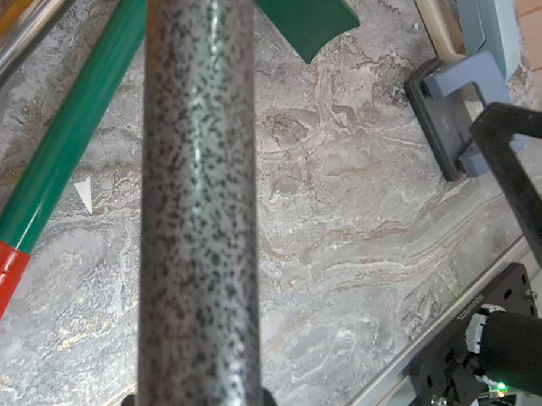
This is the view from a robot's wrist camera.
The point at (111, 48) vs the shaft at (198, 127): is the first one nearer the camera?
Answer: no
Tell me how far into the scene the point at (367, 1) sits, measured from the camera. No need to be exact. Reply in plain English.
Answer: Along the camera's viewing axis, the point at (367, 1) is 0.36 metres out.
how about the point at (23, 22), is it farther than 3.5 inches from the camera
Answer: yes
